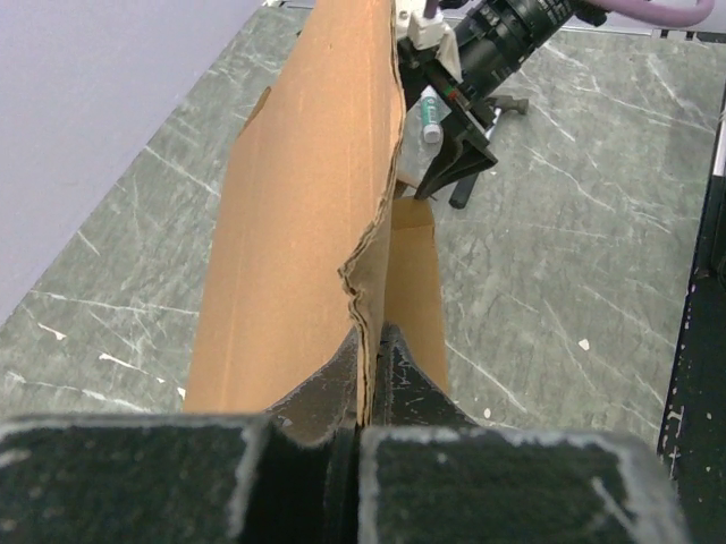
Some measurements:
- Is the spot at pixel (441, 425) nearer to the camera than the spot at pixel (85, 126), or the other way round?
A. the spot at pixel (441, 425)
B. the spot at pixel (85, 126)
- A. the spot at pixel (441, 425)
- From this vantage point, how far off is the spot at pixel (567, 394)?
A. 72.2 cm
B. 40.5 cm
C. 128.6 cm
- B. 40.5 cm
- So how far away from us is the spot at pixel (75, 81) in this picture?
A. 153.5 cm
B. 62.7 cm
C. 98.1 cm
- B. 62.7 cm
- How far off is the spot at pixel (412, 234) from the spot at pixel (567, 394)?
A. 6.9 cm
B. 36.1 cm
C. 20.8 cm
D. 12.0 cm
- C. 20.8 cm
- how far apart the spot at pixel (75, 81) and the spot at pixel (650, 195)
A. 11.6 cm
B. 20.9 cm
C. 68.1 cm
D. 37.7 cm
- C. 68.1 cm
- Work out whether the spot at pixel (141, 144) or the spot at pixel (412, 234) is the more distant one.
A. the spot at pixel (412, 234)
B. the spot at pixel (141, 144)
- B. the spot at pixel (141, 144)
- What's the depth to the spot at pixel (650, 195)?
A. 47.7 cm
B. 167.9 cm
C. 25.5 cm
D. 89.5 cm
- A. 47.7 cm
